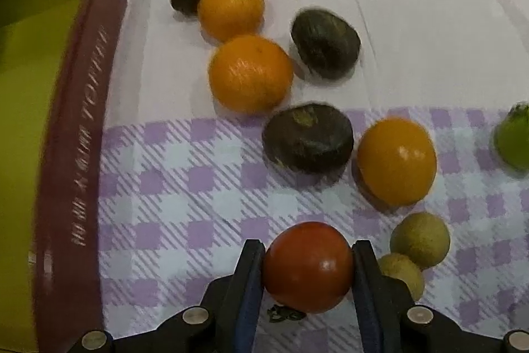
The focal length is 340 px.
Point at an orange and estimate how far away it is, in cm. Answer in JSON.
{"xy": [396, 161], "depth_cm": 13.6}
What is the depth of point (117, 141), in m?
0.159
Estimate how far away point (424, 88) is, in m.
0.186
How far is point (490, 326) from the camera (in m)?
0.141
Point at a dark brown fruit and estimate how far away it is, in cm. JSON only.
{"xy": [307, 138], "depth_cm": 13.8}
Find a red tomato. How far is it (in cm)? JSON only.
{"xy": [309, 267], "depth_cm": 10.3}
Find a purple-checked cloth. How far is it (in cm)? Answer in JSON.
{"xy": [177, 190], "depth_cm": 15.3}
